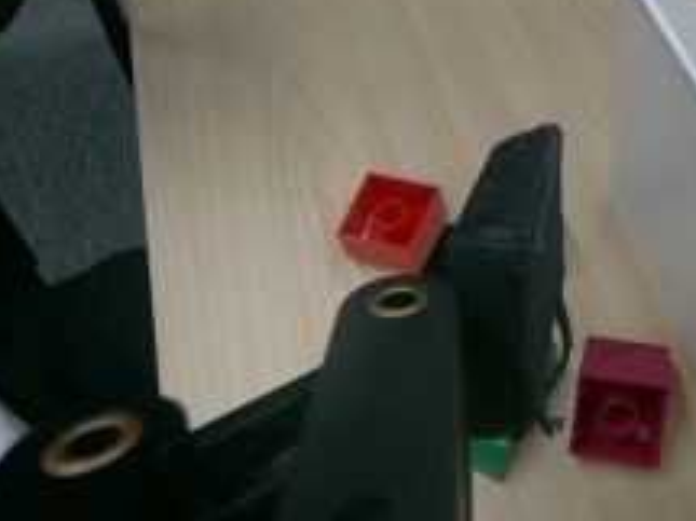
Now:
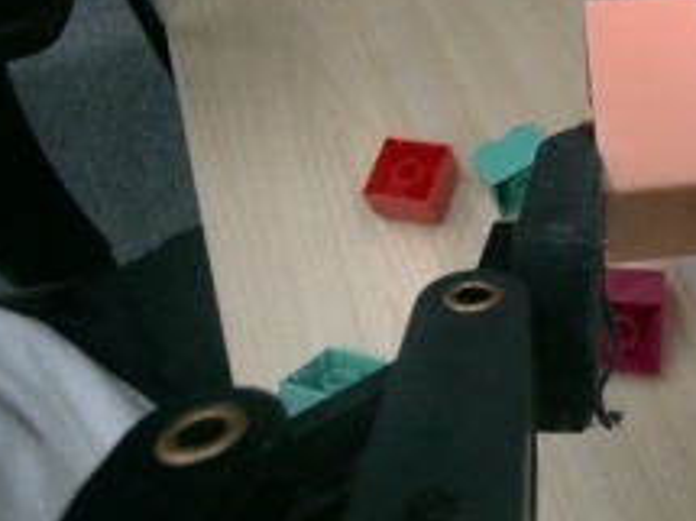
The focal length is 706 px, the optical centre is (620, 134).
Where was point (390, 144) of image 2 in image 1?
[372, 179]
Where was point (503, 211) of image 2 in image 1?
hidden
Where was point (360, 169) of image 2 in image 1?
[336, 205]
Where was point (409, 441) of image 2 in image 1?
on the gripper
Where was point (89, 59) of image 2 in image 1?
[37, 48]
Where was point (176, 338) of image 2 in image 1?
[101, 377]
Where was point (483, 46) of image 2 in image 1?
[480, 80]
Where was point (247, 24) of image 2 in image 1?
[222, 32]
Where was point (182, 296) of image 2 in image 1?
[114, 327]
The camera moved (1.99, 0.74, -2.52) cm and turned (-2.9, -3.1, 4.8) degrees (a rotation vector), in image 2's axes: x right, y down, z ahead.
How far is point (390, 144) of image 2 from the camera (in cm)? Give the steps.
In image 1: (372, 179)
Lens distortion: small
Without the rotation = (372, 179) rotated by (2.9, 3.1, -4.8) degrees = (418, 161)
Parallax in x = 418 − 390 = 28 px
Pixels from centre = 418 − 620 = -202 px
Depth = (focal length × move right − pixels from centre × move ahead) ÷ parallax = (706 × 1.99 − (-202) × (-2.52)) ÷ 28 = (1404.94 − 509.04) ÷ 28 = 895.9 ÷ 28 = 32.0 cm
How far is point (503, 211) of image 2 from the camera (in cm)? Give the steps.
In image 1: hidden, so can't triangulate
Depth by eye ≈ 31.4 cm
